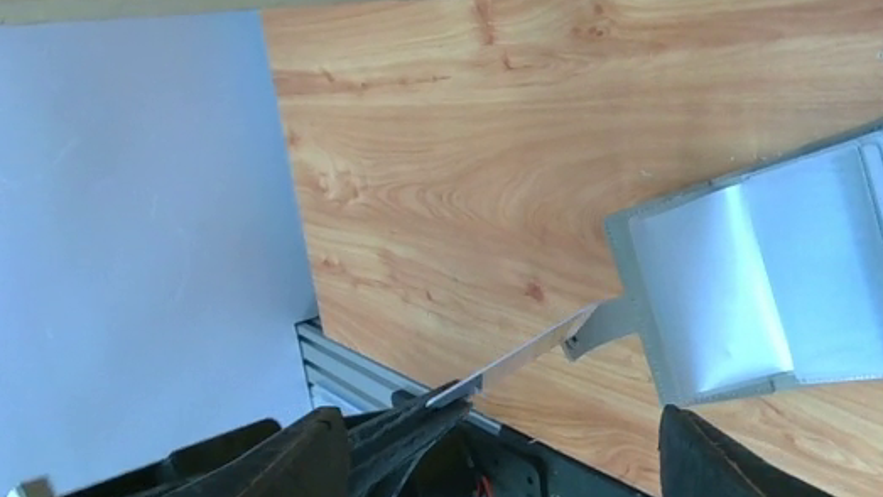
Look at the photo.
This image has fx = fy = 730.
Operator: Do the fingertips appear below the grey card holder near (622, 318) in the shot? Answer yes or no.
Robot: yes
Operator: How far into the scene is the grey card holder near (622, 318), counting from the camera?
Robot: 37 cm
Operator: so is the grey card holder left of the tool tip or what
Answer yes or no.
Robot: no
